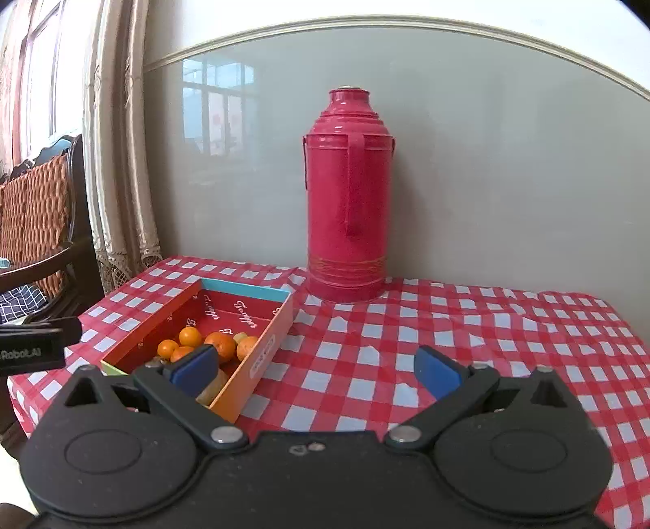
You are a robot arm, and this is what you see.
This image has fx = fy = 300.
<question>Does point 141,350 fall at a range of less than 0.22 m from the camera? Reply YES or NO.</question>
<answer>NO</answer>
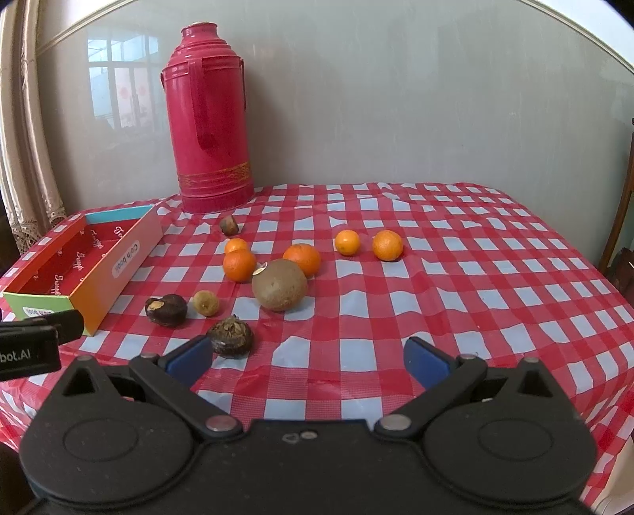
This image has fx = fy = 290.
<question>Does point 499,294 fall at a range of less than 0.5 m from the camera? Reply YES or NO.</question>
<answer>YES</answer>
